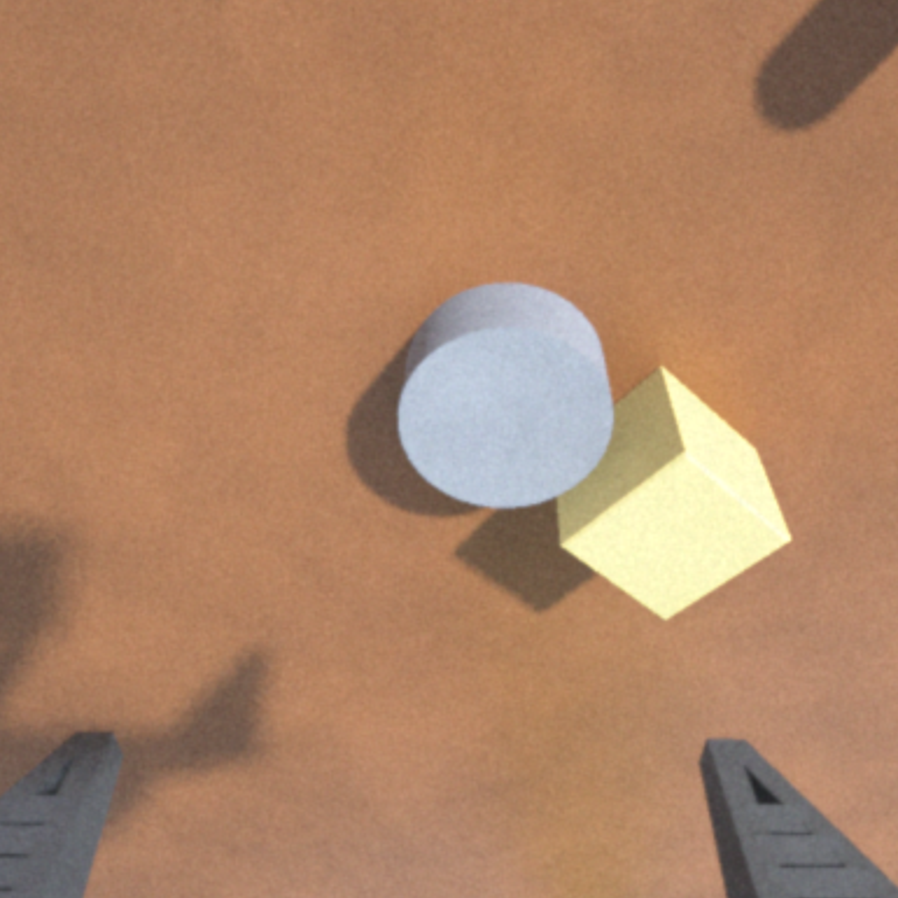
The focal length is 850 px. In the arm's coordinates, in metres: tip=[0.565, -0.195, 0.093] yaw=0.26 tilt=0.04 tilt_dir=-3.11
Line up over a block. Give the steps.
Block: at (670, 500)
Going straight down, the gripper lands at: (452, 284)
Offset right in the picture ~ 0.051 m
Offset up in the picture ~ -0.034 m
Picture right, in the arm's axes = (cos(yaw), sin(yaw)) = (cos(0.26), sin(0.26)) = (0.966, 0.257)
Picture up, in the arm's axes = (-sin(yaw), cos(yaw)) = (-0.257, 0.966)
Move = offset right * picture right + offset up * picture up = 0.051 * (0.966, 0.257) + (-0.034) * (-0.257, 0.966) = (0.058, -0.020) m
Target = tip + move = (0.565, -0.195) + (0.058, -0.020) = (0.623, -0.215) m
Length of the move = sqrt(0.058**2 + (-0.020)**2) = 0.061 m
Lined up before the move (within 0.02 m)? 0.061 >= 0.02, so no
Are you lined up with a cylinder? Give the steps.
Cylinder: at (504, 397)
Going straight down, the gripper lands at: (452, 284)
Offset right in the picture ~ 0.013 m
Offset up in the picture ~ -0.018 m
Picture right, in the arm's axes = (cos(yaw), sin(yaw)) = (cos(0.26), sin(0.26)) = (0.966, 0.257)
Picture up, in the arm's axes = (-sin(yaw), cos(yaw)) = (-0.257, 0.966)
Move = offset right * picture right + offset up * picture up = 0.013 * (0.966, 0.257) + (-0.018) * (-0.257, 0.966) = (0.017, -0.014) m
Target = tip + move = (0.565, -0.195) + (0.017, -0.014) = (0.582, -0.209) m
Length of the move = sqrt(0.017**2 + (-0.014)**2) = 0.022 m
Lined up (within 0.02 m)? 0.022 >= 0.02, so no
